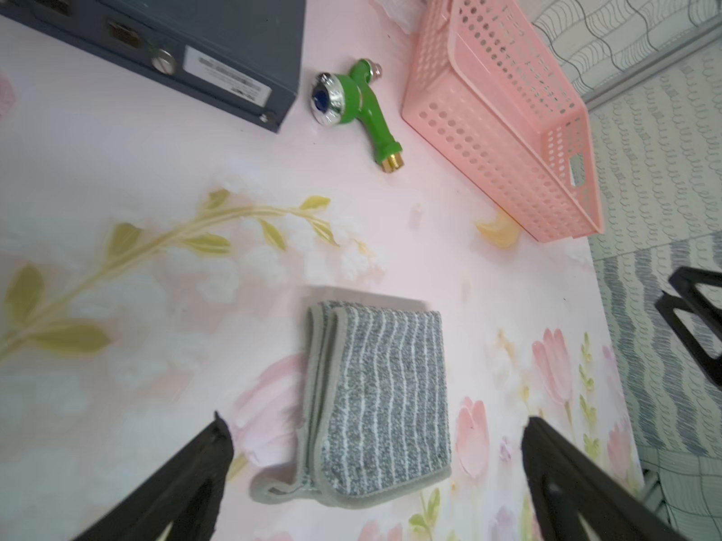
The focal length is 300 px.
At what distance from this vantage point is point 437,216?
341 millimetres

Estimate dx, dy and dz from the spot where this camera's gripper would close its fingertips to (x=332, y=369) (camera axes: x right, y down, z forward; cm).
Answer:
(-2.4, 1.4, 11.3)

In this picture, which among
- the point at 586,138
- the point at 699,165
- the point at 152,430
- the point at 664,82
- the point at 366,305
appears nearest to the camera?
the point at 152,430

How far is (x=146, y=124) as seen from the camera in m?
0.200

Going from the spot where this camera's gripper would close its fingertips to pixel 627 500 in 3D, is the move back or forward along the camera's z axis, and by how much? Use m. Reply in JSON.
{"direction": "back", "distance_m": 0.035}

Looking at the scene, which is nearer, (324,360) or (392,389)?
(324,360)

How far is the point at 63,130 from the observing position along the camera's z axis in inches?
6.95

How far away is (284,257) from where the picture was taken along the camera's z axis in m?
0.232

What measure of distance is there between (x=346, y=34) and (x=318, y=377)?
325mm

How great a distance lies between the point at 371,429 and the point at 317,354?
66mm

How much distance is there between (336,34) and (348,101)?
0.116 metres

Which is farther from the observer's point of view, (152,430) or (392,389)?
(392,389)

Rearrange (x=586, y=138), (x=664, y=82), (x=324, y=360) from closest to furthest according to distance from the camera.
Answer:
1. (x=324, y=360)
2. (x=586, y=138)
3. (x=664, y=82)

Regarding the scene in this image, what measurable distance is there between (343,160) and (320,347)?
0.162 metres

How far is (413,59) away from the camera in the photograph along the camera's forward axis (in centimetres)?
38.0

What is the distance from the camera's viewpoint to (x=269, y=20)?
21.5 centimetres

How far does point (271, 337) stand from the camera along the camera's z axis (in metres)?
0.215

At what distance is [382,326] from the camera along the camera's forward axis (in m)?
0.233

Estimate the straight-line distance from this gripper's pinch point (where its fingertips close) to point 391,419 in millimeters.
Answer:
150

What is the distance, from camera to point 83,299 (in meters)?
0.167

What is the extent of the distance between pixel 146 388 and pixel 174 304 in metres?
0.044

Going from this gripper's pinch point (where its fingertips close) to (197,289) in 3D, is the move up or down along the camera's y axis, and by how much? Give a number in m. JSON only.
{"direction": "up", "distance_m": 0.038}

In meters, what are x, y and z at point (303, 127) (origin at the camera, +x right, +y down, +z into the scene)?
(-0.049, -0.116, 0.266)

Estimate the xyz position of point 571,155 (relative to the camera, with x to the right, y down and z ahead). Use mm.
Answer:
(358, -182, 490)

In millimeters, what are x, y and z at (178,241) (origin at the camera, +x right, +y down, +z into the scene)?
(-113, -17, 196)

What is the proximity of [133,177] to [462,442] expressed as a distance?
33.0 centimetres
